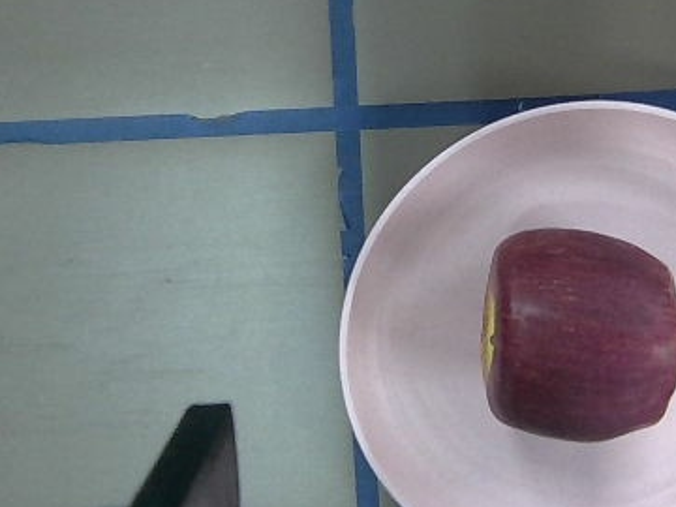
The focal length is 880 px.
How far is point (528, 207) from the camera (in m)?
0.36
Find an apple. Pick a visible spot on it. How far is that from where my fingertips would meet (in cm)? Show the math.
Where the fingertips would meet: at (497, 425), depth: about 15.9 cm
Apple: at (583, 308), depth: about 29.0 cm
Forward = object depth - fingertip depth = 29.0 - 15.9 = 13.1 cm
Right of the fingertips: about 3.8 cm
Down from the fingertips: about -0.7 cm
Total distance = sqrt(forward^2 + right^2 + down^2) = sqrt(13.1^2 + 3.8^2 + (-0.7)^2) = 13.7 cm
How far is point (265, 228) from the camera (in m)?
0.36
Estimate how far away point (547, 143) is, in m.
0.34
